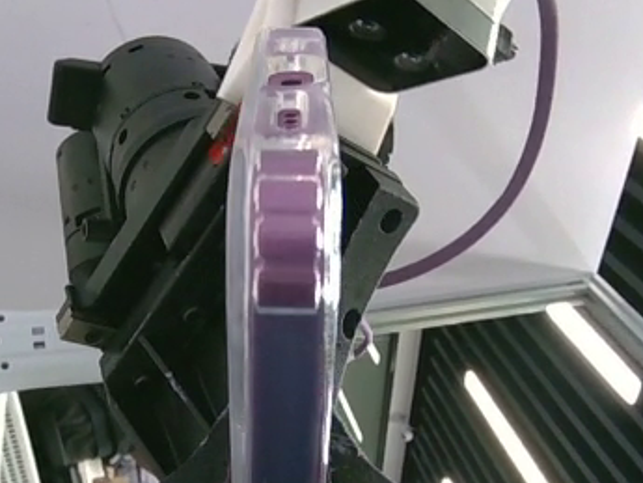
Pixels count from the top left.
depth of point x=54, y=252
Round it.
Roughly 0.77m
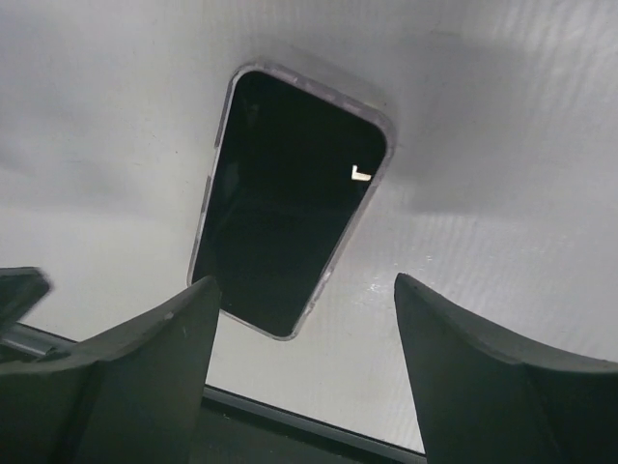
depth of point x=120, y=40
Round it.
Roughly 0.17m
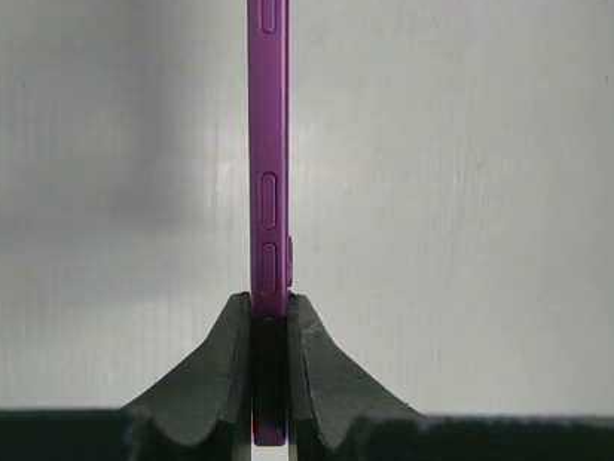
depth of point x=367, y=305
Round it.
Roughly 0.28m
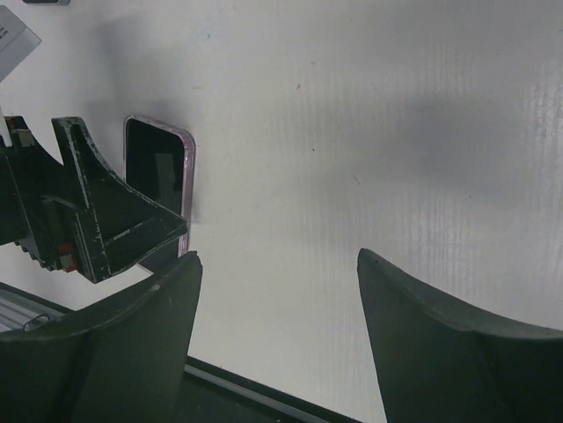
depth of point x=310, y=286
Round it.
Roughly 0.26m
